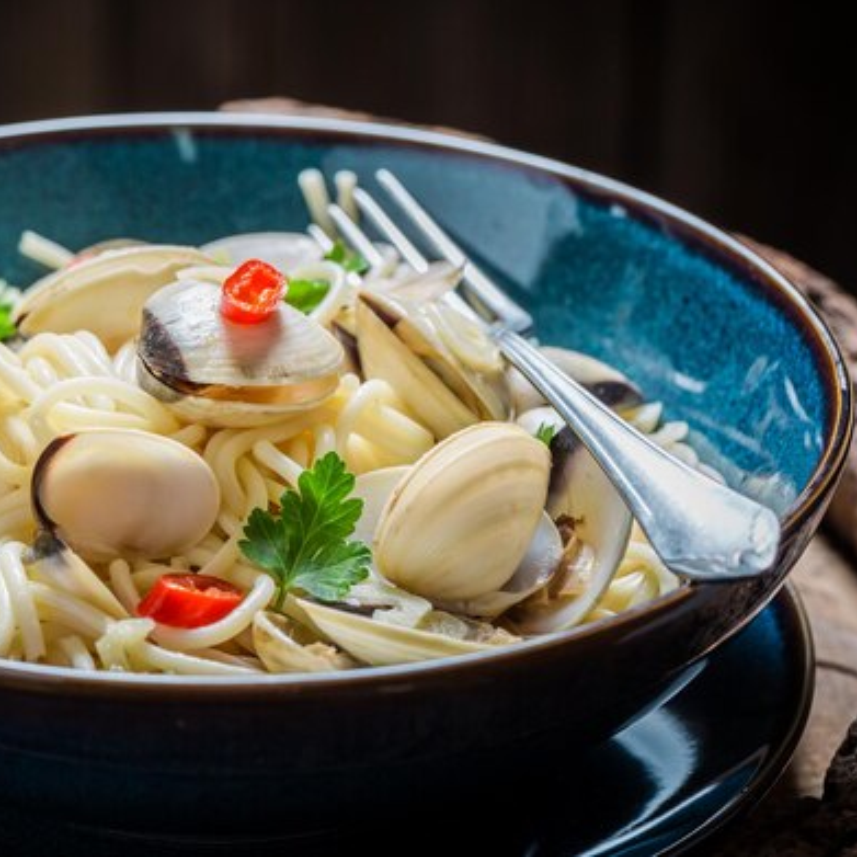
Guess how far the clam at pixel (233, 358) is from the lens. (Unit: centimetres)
54.1 centimetres.
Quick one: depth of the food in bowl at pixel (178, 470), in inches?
20.3 inches.
